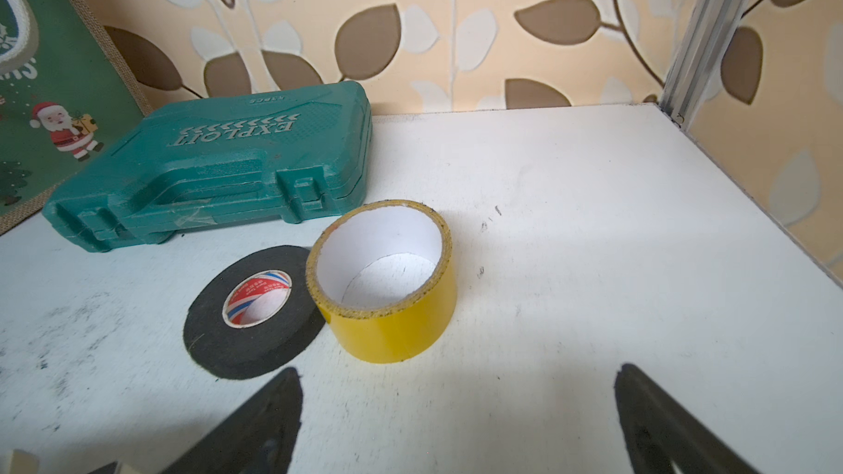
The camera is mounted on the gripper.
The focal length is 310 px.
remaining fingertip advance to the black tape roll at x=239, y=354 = 71 mm
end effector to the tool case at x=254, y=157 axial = 213 mm
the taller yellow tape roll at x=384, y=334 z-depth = 177 mm
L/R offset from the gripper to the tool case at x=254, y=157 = 185 mm left
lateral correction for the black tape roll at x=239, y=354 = left
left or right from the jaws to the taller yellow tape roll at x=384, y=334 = left
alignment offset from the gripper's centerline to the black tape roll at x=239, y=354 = 133 mm left; 73 mm down
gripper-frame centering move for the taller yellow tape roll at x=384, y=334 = 39 mm left; 51 mm down
